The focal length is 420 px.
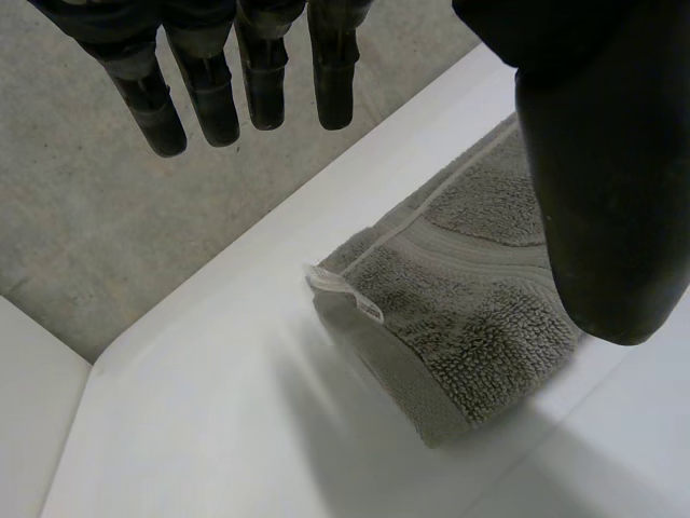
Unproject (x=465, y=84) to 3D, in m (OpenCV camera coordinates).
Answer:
(0.167, -0.249, 0.590)

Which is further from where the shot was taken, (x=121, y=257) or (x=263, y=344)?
(x=121, y=257)

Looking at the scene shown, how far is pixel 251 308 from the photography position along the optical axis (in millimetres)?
421

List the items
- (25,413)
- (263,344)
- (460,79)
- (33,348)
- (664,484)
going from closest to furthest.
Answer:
(664,484) < (263,344) < (25,413) < (33,348) < (460,79)

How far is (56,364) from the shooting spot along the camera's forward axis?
20.64 inches

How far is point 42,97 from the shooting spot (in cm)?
50.7

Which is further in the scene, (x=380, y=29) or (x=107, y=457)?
(x=380, y=29)

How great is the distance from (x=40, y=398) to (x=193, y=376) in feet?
0.707

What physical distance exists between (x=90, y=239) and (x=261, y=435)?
0.441 metres

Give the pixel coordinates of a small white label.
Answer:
[371,311]

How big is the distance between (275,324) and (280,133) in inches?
13.92

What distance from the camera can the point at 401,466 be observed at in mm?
196

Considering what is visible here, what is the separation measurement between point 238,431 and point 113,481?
5.05 inches

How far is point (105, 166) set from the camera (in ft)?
1.806

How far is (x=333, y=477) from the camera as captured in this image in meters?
0.212

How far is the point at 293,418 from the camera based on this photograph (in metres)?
0.262

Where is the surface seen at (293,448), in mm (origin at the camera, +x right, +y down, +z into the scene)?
(-30, 107, 243)

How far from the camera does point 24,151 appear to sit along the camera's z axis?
1.687 feet
